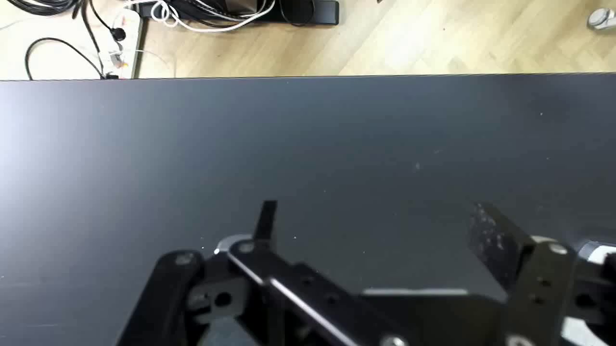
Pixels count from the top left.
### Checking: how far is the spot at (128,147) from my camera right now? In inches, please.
16.5

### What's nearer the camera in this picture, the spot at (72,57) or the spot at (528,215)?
spot at (528,215)

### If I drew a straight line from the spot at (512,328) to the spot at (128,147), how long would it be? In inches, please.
17.2

